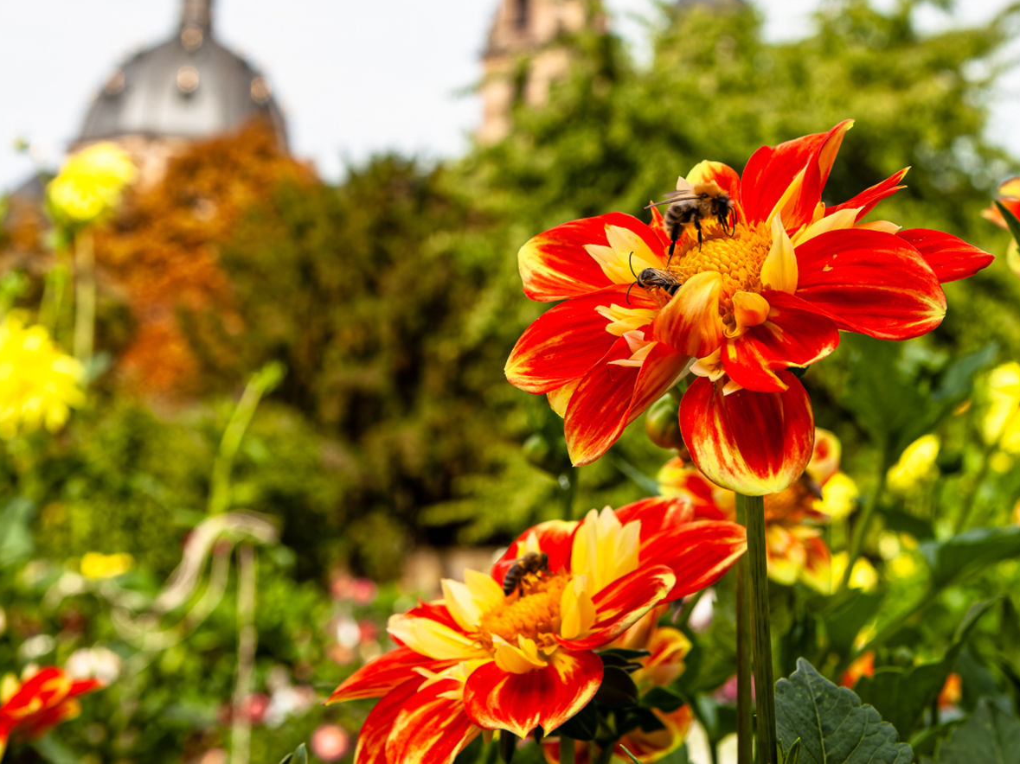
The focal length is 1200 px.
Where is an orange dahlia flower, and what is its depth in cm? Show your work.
Position in the image: (724, 307)
Edges: (510, 378), (981, 250)
Size in pixels = sqrt((981 - 510)^2 + (378 - 250)^2) = 488 px
Actual size: about 9.6 cm
Distance = focal length * actual size / size in pixels = 1200 * 9.6 / 488 = 23.6 cm
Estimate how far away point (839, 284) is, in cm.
23.5
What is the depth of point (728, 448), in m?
0.223
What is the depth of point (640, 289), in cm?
24.9
